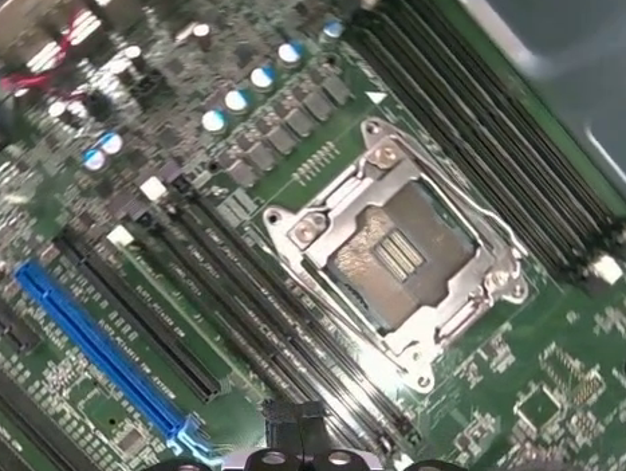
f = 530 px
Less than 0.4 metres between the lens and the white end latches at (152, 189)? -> Yes
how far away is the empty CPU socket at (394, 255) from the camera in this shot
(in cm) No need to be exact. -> Around 22 centimetres
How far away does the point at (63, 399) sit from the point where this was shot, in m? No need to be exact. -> Around 0.21 metres
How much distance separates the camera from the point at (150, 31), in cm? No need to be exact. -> Around 21 centimetres
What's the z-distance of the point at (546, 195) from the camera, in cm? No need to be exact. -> Around 23 centimetres
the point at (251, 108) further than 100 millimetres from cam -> Yes
